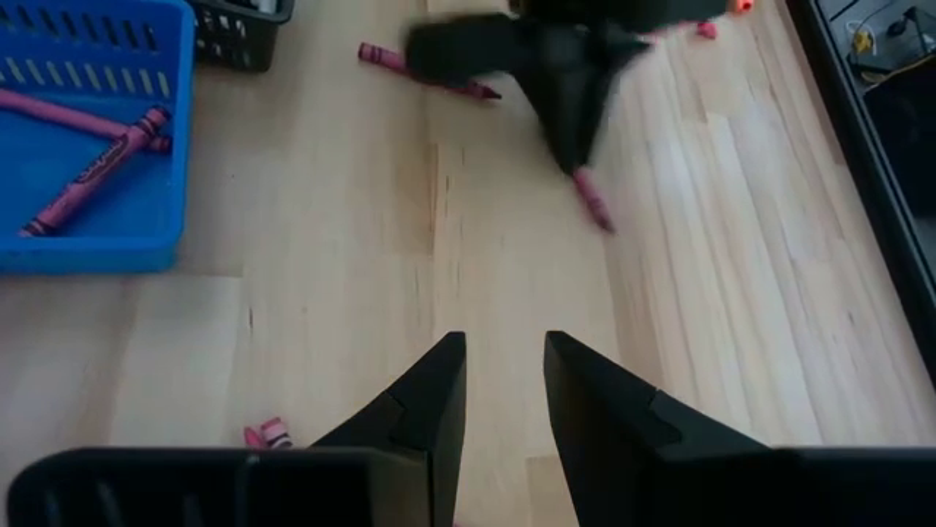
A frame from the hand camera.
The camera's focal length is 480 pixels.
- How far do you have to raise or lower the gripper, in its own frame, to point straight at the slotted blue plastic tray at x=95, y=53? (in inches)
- up by 2.8 in
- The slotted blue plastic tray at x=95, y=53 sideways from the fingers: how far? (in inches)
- left by 6.9 in
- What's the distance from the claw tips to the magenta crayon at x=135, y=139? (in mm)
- 208 mm
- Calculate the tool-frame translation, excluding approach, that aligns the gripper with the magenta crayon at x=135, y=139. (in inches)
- left by 6.4 in / up by 1.3 in
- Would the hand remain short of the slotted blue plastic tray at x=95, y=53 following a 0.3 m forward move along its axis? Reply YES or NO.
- NO
